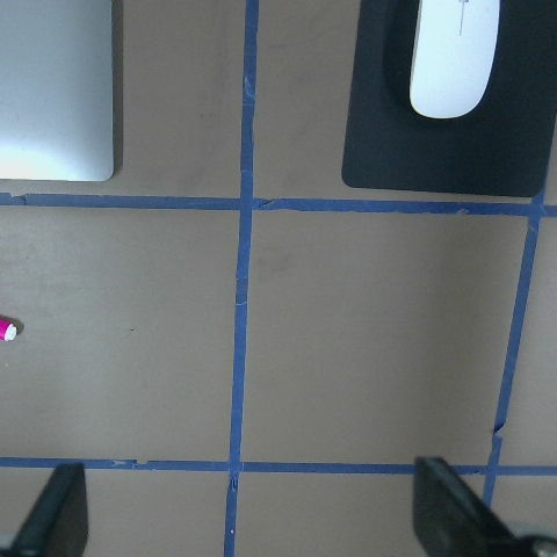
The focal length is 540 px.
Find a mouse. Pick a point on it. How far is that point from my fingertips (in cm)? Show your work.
Where the fingertips would meet: at (246, 472), depth ≈ 16.0 cm
Mouse: at (456, 59), depth ≈ 39.4 cm
Forward = object depth - fingertip depth = 39.4 - 16.0 = 23.4 cm
Right of the fingertips ≈ 17.1 cm
Down from the fingertips ≈ -21.8 cm
Straight-line distance = √(forward² + right² + down²) = √(23.4² + 17.1² + (-21.8)²) = 36.3 cm
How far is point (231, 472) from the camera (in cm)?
49.6
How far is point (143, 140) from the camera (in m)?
0.425
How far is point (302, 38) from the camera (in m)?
0.407
